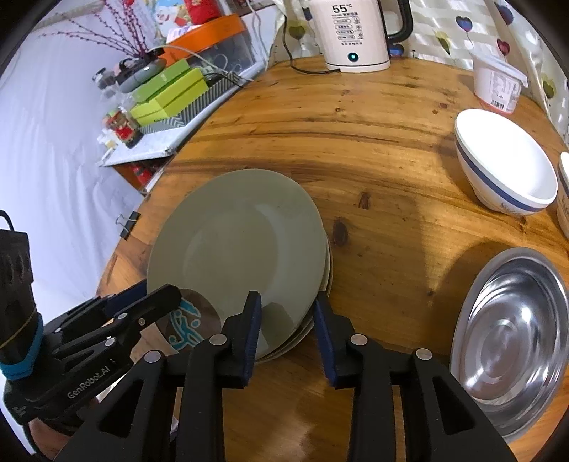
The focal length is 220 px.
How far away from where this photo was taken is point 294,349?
0.464ft

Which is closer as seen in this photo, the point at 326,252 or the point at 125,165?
the point at 326,252

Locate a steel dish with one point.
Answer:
[512, 337]

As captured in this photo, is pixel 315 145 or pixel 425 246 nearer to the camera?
pixel 425 246

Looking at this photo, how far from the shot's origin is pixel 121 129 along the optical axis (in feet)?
1.559

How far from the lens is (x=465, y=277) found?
0.395 ft

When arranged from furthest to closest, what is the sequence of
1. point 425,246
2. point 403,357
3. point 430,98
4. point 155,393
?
point 430,98
point 425,246
point 403,357
point 155,393

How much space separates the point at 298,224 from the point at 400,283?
8.5cm

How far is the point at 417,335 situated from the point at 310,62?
0.597 metres

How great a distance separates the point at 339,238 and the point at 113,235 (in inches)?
46.26

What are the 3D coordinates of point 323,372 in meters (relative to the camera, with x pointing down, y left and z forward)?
(0.089, -0.027, 0.127)

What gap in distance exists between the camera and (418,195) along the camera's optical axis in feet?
0.539

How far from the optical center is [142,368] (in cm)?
5.3

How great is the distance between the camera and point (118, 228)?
0.905 metres

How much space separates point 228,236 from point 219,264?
23mm

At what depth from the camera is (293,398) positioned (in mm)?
123

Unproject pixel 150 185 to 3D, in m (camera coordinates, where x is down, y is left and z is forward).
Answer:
(-0.248, 0.599, 0.824)

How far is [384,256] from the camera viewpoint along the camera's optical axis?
15.2 cm
